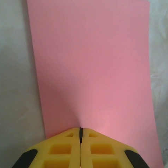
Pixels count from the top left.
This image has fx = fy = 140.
Of point (112, 106) and point (67, 137), which has the smaller depth? Answer in JSON.
Answer:
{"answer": "point (67, 137)"}
Let me know the depth of point (40, 70). I need it in cm. Round it. Answer in JSON.
Answer:
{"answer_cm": 7}
Checking: how far is the sheet seen at (92, 62) from my camera right now, in cm? Round it. Answer in JSON.
Answer:
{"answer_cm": 9}
How far is the sheet seen at (92, 62) to point (67, 137), in cm? Round it. Answer in JSON.
Answer:
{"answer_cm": 5}
Is point (105, 74) further away from the camera than point (117, 144)? Answer in JSON.
Answer:
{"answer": true}
Point (112, 106) and point (117, 144): distance, in cm? Round it. Answer in JSON.
Answer:
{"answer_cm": 4}
What's the distance from my viewpoint to point (64, 48), in cm? Round it. Answer in JSON.
Answer:
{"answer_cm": 8}
